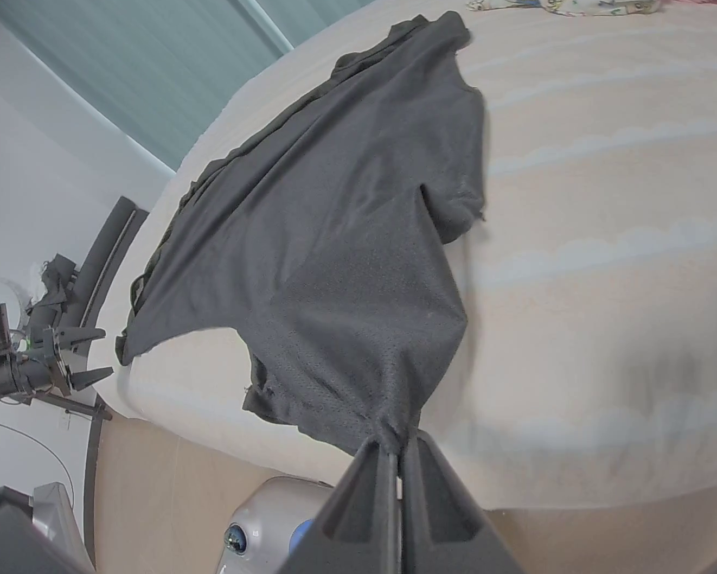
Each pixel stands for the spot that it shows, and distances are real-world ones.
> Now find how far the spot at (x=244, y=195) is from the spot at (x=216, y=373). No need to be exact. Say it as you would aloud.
two hundred twenty millimetres
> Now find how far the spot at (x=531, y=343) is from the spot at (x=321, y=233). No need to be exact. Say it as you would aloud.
one hundred fifty-four millimetres
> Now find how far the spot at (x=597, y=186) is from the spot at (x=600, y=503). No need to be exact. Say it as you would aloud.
one hundred fifty-five millimetres
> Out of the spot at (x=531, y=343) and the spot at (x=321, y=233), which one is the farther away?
the spot at (x=321, y=233)
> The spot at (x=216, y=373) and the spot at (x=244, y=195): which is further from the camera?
the spot at (x=244, y=195)
